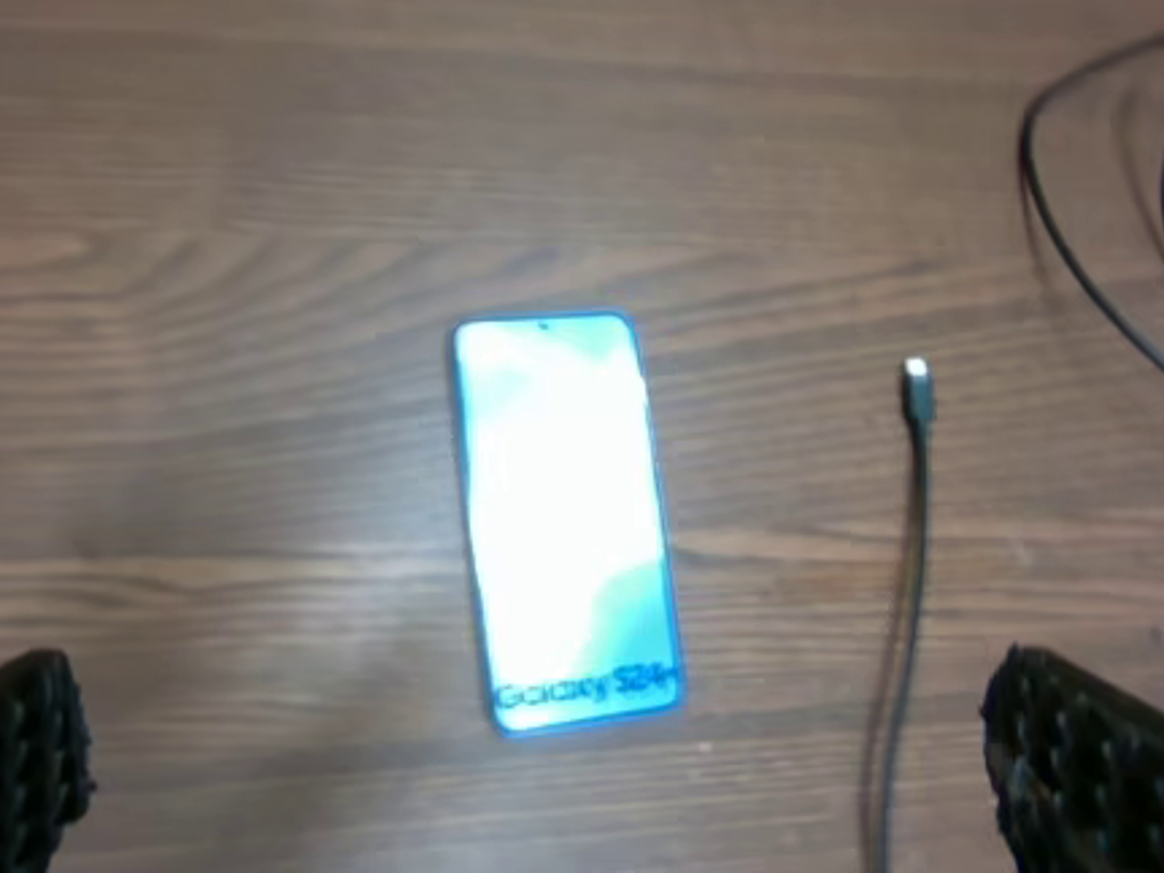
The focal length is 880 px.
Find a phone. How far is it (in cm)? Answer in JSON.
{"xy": [563, 482], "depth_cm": 34.3}
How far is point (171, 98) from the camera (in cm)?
35.5
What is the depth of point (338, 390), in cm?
34.2
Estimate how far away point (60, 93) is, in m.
0.35
